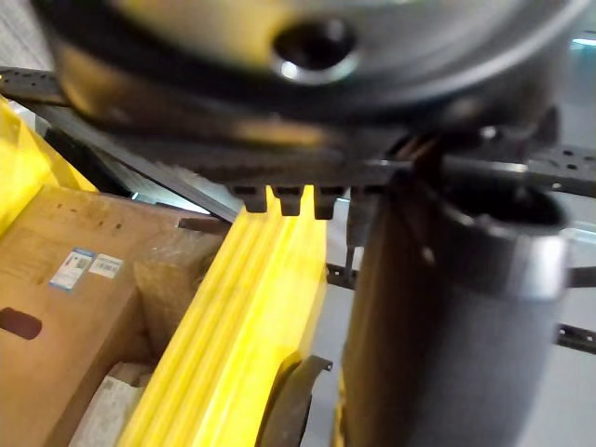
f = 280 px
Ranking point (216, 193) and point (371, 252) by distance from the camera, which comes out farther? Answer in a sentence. Point (216, 193) is the farther one.
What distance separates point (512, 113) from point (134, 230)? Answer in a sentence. They're about 521mm apart.
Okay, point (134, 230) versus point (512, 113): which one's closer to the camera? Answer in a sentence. That's point (512, 113).
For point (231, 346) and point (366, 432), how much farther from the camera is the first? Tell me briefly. Roughly 121mm.
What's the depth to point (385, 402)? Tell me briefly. 60mm or so.
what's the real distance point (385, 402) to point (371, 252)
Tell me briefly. About 32mm, straight-line.
